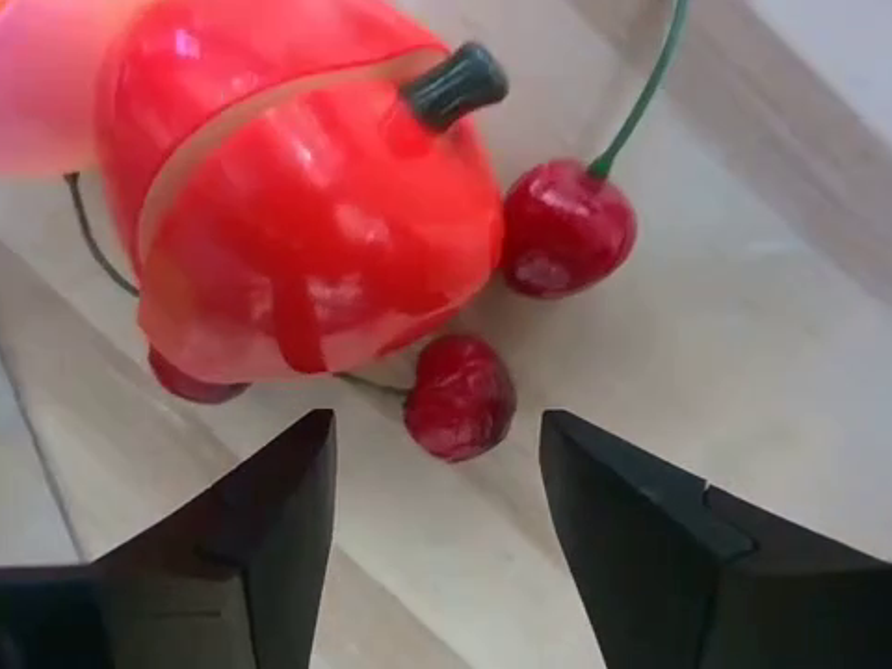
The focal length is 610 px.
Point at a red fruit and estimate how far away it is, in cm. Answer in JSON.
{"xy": [459, 407], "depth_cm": 10.6}
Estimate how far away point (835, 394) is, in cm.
11.4
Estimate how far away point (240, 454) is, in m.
0.138
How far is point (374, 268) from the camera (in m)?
0.076
